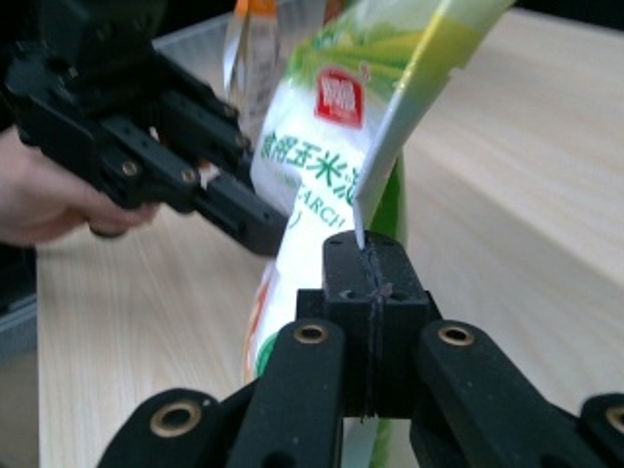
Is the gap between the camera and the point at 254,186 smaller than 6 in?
no
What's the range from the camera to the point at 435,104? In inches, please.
16.1 in
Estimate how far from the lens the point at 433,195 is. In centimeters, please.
31.6 cm
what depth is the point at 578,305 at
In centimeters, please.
23.0 cm
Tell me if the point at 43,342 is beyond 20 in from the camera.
no
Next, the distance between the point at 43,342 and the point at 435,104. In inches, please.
15.0 in
